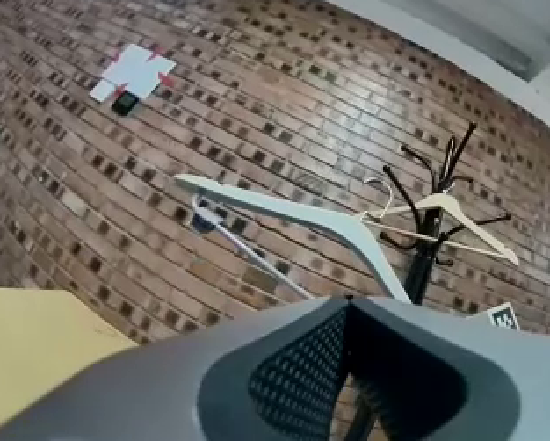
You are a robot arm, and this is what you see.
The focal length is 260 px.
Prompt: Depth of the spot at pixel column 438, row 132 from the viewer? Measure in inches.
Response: 37.1 inches.

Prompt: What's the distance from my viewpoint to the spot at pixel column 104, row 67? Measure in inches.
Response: 40.6 inches.

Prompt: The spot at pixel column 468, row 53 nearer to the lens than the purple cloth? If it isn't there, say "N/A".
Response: N/A

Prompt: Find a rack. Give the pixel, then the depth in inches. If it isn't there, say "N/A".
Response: column 433, row 229, 24.3 inches

